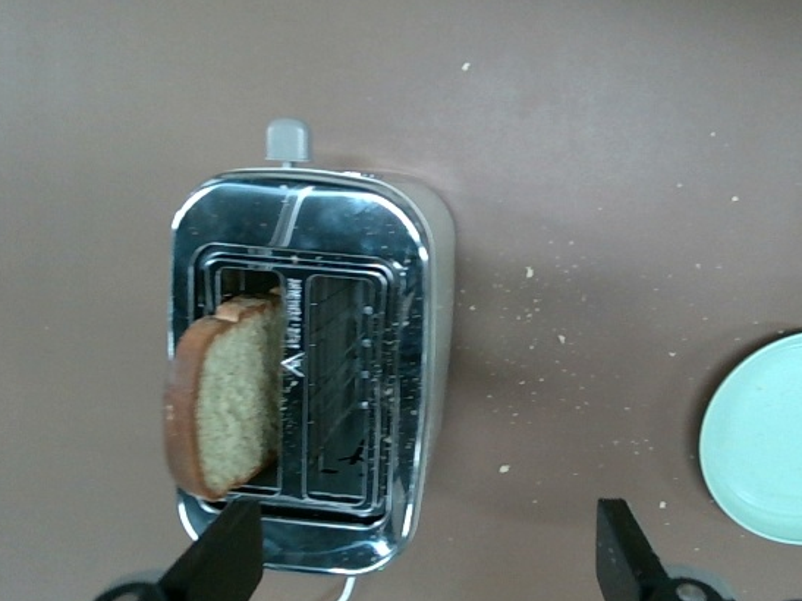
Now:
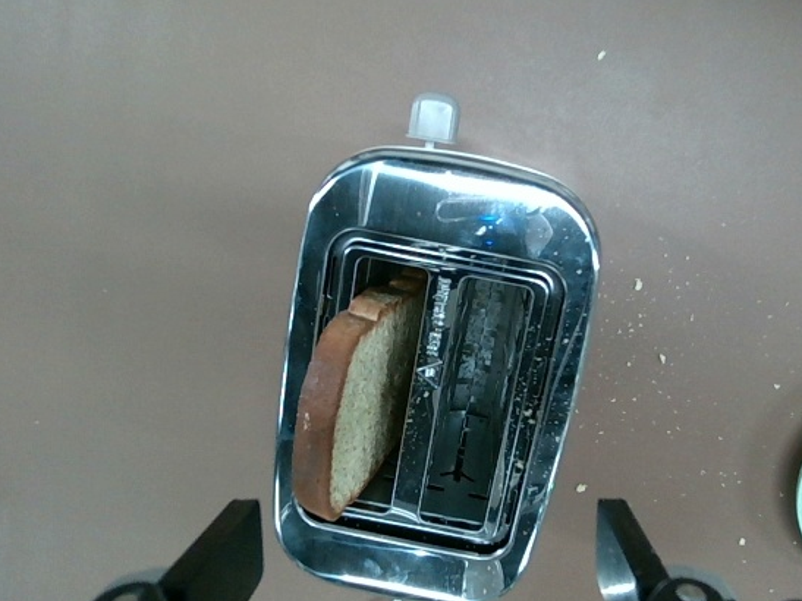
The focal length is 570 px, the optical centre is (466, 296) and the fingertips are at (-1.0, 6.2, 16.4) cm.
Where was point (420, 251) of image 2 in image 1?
[271, 257]
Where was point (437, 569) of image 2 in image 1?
[328, 542]
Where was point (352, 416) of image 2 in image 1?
[220, 406]
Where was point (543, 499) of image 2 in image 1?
[411, 468]
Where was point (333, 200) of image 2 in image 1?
[191, 220]
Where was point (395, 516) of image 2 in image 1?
[284, 497]
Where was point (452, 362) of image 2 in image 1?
[319, 354]
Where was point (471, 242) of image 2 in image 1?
[310, 245]
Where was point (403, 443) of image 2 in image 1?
[282, 429]
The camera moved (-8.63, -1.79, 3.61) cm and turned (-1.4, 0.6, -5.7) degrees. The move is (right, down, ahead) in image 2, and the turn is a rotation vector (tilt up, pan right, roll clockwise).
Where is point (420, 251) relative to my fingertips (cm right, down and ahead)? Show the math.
Match in image 1: (271, 257)
Lens distortion: small
Without the rotation = (271, 257) rotated by (1.4, -0.6, 5.7) degrees = (269, 223)
Disparity in x = 269 - 420 = -151 px
Pixels from centre = 269 - 466 = -197 px
Depth = (focal length * move right - pixels from centre * move ahead) / disparity = (570 * (-8.63) - (-197) * 3.61) / (-151) = (-4919.1 - (-711.17)) / (-151) = -4207.93 / (-151) = 27.9 cm
Right of the camera = (x - centre x) * depth / focal length = (420 - 466) * 27.9 / 570 = -2.3 cm
Down from the camera = (y - centre y) * depth / focal length = (251 - 296) * 27.9 / 570 = -2.2 cm
Offset = (right, down, depth) - fingertips = (-2.3, -2.2, 27.9) - (-1.0, 6.2, 16.4) = (-1.3, -8.4, 11.5) cm
Between the fingers? no
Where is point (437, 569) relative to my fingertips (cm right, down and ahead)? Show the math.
Match in image 1: (328, 542)
Lens distortion: small
Without the rotation = (328, 542) rotated by (1.4, -0.6, 5.7) degrees = (300, 511)
Disparity in x = 300 - 437 = -137 px
Pixels from centre = 300 - 466 = -166 px
Depth = (focal length * move right - pixels from centre * move ahead) / disparity = (570 * (-8.63) - (-166) * 3.61) / (-137) = (-4919.1 - (-599.26)) / (-137) = -4319.84 / (-137) = 31.5 cm
Right of the camera = (x - centre x) * depth / focal length = (437 - 466) * 31.5 / 570 = -1.6 cm
Down from the camera = (y - centre y) * depth / focal length = (569 - 296) * 31.5 / 570 = 15.1 cm
Offset = (right, down, depth) - fingertips = (-1.6, 15.1, 31.5) - (-1.0, 6.2, 16.4) = (-0.6, 8.9, 15.1) cm
Between the fingers? no
